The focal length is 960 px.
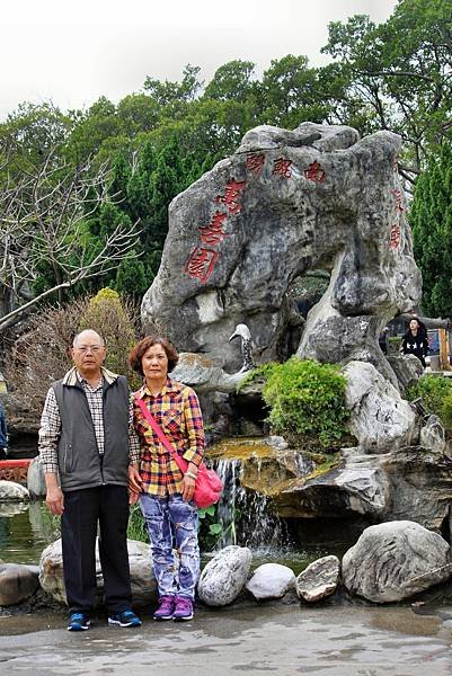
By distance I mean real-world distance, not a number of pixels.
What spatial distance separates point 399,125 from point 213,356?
66.6 ft

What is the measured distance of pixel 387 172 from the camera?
11141 millimetres

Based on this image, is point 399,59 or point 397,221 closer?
point 397,221

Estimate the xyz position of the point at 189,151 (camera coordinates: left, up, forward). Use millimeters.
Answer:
(1105, 5716, 29516)

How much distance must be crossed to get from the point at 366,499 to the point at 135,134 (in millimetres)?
26232

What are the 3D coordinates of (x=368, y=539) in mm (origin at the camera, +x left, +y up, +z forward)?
(-818, -1159, 5551)

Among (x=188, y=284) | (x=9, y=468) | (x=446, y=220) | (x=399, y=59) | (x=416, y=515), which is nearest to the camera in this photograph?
(x=416, y=515)

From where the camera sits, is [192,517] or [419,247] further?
[419,247]

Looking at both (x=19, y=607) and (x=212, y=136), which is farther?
(x=212, y=136)

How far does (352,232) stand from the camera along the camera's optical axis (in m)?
11.1

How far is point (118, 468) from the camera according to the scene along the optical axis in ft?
16.8

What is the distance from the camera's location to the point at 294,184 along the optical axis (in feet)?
35.4

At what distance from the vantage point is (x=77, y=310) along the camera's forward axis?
47.4ft

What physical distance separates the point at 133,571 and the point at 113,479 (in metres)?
0.66

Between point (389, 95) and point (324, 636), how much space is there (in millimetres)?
26395

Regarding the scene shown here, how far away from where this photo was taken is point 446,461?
830cm

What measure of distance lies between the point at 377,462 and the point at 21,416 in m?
9.52

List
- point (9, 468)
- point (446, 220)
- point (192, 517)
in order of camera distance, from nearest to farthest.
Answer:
1. point (192, 517)
2. point (9, 468)
3. point (446, 220)

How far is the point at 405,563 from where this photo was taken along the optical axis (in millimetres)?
5426

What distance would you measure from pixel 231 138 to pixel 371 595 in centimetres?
2523

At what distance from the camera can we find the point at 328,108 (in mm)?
28484

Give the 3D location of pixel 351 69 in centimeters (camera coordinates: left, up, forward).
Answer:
(-377, 810, 2903)

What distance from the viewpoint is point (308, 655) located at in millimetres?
4379
